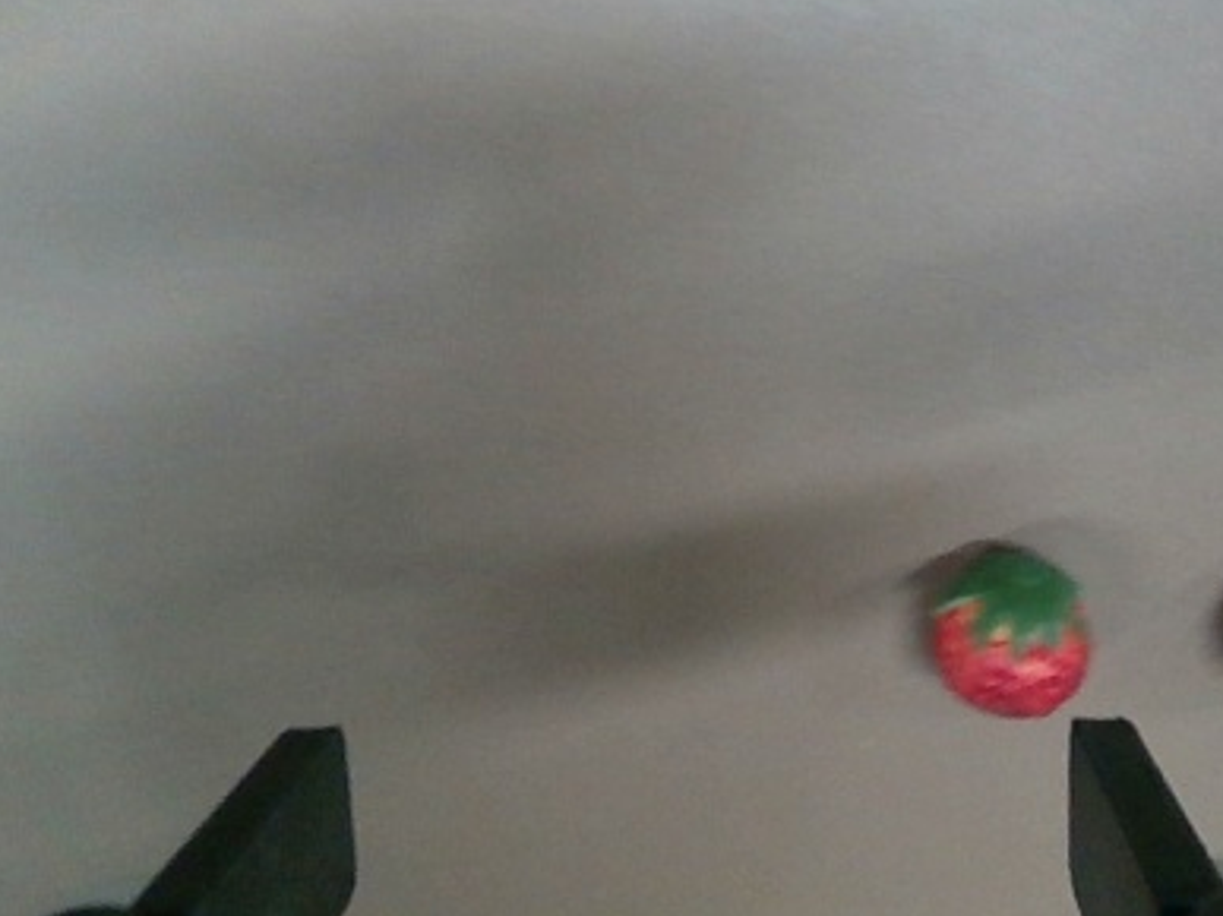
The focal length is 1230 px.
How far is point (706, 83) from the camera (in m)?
0.230
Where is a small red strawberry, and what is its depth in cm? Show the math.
Location: (1012, 645)
Opposite edges: (1011, 548), (1011, 715)
Span in the image = 715 - 548 = 167 px
Physical span ~ 3.2 cm
Distance = focal length * physical span / span in the image = 1230 * 3.2 / 167 = 23.6 cm
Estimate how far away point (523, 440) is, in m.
0.243
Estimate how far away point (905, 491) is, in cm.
25.2
